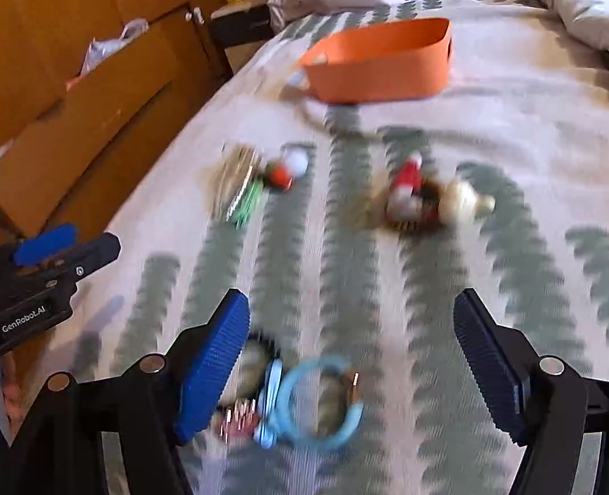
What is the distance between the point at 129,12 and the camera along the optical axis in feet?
3.343

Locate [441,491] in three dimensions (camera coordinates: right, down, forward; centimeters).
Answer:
(6.7, 13.5, 14.7)

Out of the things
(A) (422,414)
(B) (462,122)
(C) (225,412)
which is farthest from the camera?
(B) (462,122)

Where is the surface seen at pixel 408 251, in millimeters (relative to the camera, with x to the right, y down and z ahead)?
(78, 4, 259)

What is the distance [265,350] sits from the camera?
0.838 ft

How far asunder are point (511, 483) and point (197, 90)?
5.670 ft

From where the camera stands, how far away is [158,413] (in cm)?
6.8

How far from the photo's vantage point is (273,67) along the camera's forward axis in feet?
1.888

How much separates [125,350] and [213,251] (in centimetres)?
12.8

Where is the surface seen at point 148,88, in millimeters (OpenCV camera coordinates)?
(-542, -509, 1018)

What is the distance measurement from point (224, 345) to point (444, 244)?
19.2cm

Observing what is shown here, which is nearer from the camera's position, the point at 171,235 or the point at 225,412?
the point at 225,412

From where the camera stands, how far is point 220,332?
98 mm

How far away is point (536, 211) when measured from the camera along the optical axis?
0.225m

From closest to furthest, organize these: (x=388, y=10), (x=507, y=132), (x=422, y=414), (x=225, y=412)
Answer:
(x=422, y=414)
(x=225, y=412)
(x=507, y=132)
(x=388, y=10)

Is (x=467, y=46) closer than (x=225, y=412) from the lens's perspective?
No

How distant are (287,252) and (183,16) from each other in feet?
4.983

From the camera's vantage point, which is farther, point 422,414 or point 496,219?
point 496,219

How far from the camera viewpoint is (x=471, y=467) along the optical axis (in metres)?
0.148

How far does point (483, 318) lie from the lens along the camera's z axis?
91mm

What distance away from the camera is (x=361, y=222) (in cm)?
30.0

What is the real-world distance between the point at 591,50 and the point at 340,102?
1.441 feet

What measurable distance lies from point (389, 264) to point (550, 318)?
0.124 meters
